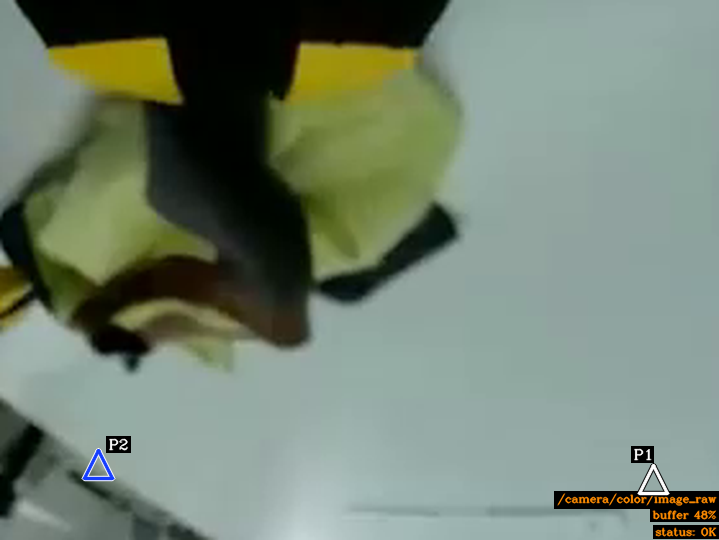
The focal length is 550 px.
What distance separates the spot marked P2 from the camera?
Around 734mm.
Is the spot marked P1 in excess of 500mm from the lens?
No.
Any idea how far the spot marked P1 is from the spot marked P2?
Around 752mm.
